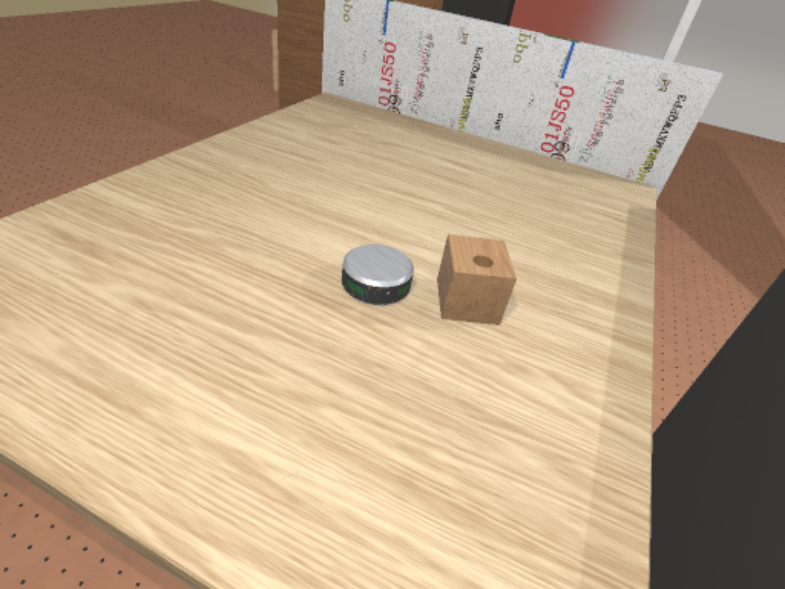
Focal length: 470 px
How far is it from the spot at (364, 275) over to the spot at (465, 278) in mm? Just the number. 114
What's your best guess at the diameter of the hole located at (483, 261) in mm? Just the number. 24
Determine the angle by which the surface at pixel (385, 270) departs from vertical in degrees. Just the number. 90
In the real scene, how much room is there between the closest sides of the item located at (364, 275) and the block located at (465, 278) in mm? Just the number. 36
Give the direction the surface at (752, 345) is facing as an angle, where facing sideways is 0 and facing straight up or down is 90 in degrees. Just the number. 0
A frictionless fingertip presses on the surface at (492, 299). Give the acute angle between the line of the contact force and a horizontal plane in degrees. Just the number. 0
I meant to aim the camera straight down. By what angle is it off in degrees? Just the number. 52
